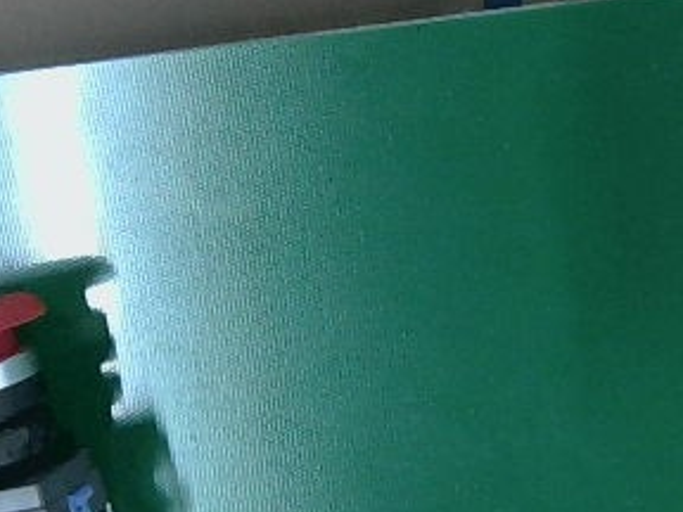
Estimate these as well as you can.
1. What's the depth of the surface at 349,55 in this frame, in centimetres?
Around 23.8 centimetres.
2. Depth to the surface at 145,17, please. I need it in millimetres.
Around 316 millimetres.
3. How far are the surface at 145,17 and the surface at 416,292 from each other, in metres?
Around 0.126 metres.
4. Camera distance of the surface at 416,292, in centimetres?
Around 24.3 centimetres.
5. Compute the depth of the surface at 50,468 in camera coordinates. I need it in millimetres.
Around 245 millimetres.
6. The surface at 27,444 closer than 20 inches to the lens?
Yes.
